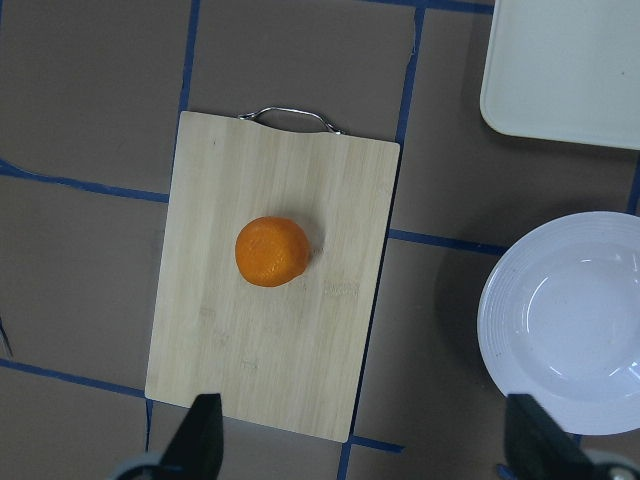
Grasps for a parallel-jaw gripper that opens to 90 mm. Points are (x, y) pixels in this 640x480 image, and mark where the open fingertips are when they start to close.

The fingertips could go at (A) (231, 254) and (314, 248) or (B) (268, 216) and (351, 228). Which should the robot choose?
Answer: A

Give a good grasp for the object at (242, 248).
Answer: [[256, 209], [290, 290]]

